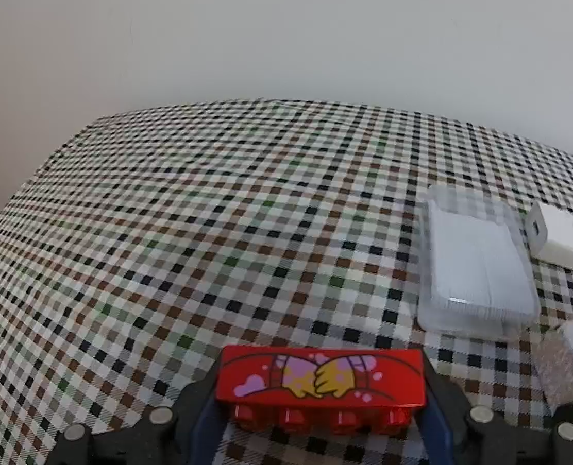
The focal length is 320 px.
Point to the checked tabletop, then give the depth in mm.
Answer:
(175, 256), 226 mm

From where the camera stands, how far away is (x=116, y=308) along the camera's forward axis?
19.6 cm

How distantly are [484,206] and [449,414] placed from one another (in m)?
0.199

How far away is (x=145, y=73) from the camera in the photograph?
1.565ft

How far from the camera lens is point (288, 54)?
1.357ft

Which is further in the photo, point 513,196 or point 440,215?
point 513,196

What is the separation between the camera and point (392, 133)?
34.2cm

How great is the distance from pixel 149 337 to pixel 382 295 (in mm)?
148

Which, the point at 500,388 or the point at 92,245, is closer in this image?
the point at 500,388

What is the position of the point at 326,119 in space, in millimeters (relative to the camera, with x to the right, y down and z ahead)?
(47, -142, 375)

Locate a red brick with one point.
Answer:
[321, 380]

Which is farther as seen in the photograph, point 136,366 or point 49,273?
point 49,273

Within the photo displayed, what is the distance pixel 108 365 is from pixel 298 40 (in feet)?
1.456

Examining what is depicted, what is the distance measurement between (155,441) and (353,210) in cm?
21.3

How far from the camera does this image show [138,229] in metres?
0.255

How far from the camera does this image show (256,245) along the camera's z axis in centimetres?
22.6

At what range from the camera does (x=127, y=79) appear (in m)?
0.489

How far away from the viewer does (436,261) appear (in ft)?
0.573

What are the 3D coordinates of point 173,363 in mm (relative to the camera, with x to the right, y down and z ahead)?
(-67, 74, 164)
